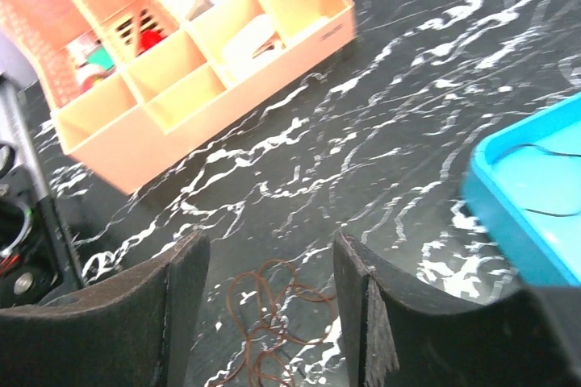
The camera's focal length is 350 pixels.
The gripper's remaining advance to be level with the peach organizer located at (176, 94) is 236 mm.
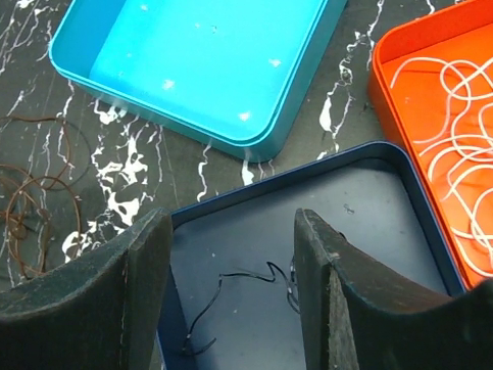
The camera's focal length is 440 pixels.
The gripper's remaining advance to be level with the navy tray located at (358, 186) is 112 mm.
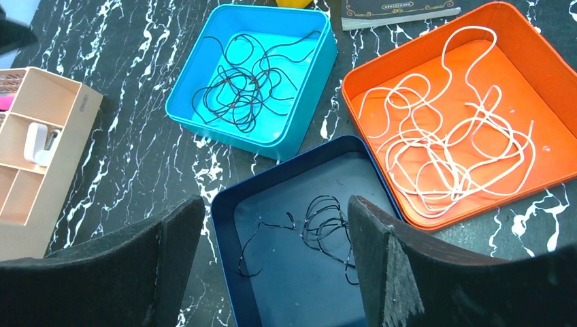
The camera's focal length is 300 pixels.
The gripper's remaining advance to be level with the dark blue tray located at (299, 294) is 17 mm.
